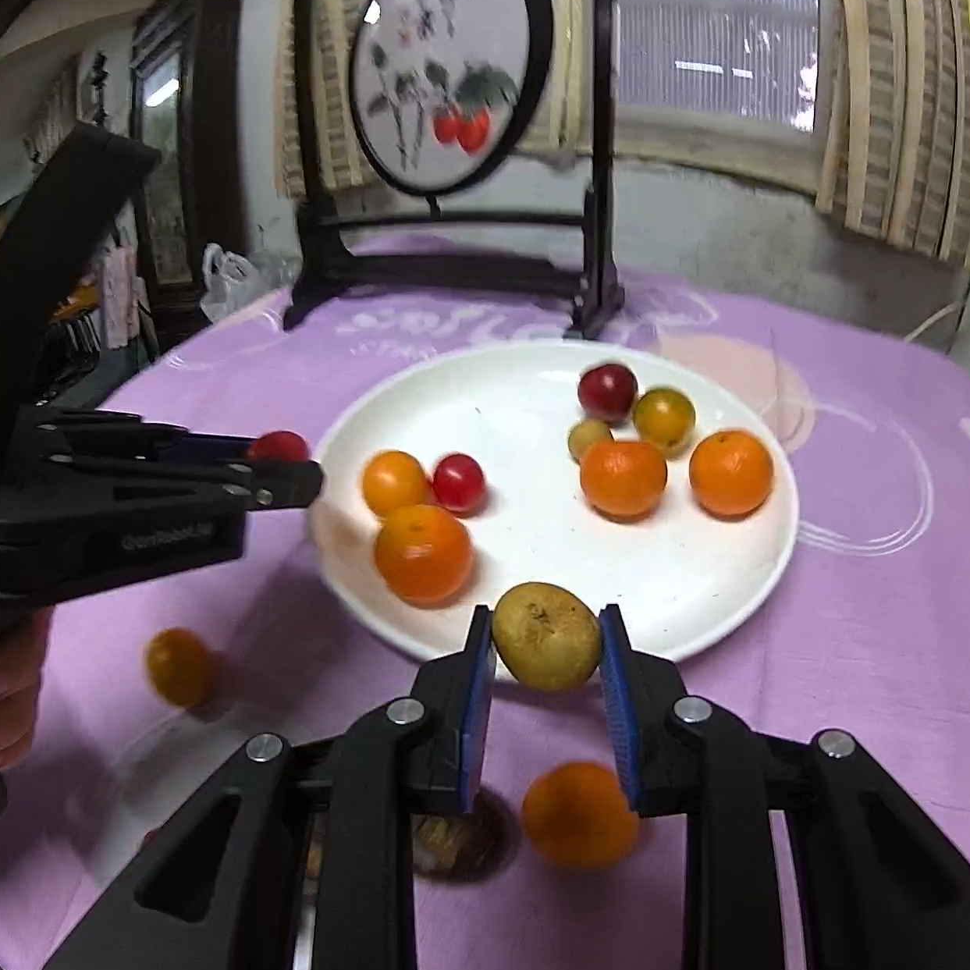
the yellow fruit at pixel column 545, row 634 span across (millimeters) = 24
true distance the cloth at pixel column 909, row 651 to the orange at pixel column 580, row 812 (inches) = 6.9
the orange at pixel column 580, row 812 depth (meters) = 0.123
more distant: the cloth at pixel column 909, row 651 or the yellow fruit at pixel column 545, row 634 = cloth
